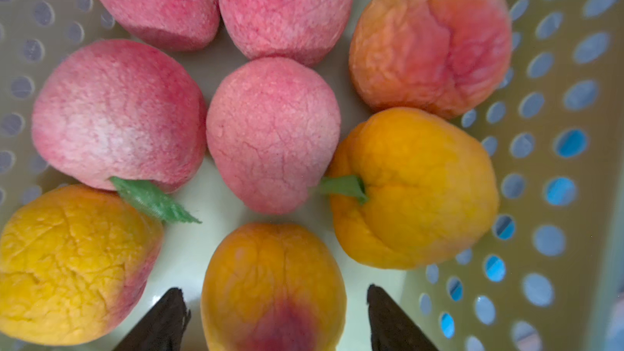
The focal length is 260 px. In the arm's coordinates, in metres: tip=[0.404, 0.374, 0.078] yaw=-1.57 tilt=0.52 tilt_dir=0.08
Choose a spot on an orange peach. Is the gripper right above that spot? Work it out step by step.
Orange peach: pixel (268, 261)
Going straight down, the gripper lands at: (276, 302)
Gap right in the image ≈ -0.004 m
Gap up in the image ≈ 0.012 m
Image right, in the arm's axes = (cos(yaw), sin(yaw)) = (cos(-1.57), sin(-1.57)) = (0.001, -1.000)
Image up, in the arm's axes = (-sin(yaw), cos(yaw)) = (1.000, 0.001)
Move = gap right × image right + gap up × image up = -0.004 × (0.001, -1.000) + 0.012 × (1.000, 0.001) = (0.012, 0.004) m
New position = tip + move = (0.404, 0.374) + (0.012, 0.004) = (0.416, 0.378) m
Length of the move = √(0.012² + 0.004²) = 0.013 m
Lined up (within 0.02 m)? 0.013 < 0.02, so yes
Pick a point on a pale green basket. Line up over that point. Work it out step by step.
Pale green basket: pixel (554, 129)
Going straight down, the gripper lands at: (276, 302)
Gap right in the image ≈ 0.092 m
Gap up in the image ≈ 0.059 m
Image right, in the arm's axes = (cos(yaw), sin(yaw)) = (cos(-1.57), sin(-1.57)) = (0.001, -1.000)
Image up, in the arm's axes = (-sin(yaw), cos(yaw)) = (1.000, 0.001)
Move = gap right × image right + gap up × image up = 0.092 × (0.001, -1.000) + 0.059 × (1.000, 0.001) = (0.059, -0.092) m
New position = tip + move = (0.404, 0.374) + (0.059, -0.092) = (0.463, 0.282) m
Length of the move = √(0.059² + (-0.092)²) = 0.109 m
Lined up already (within 0.02 m)? 0.109 ≥ 0.02, so no
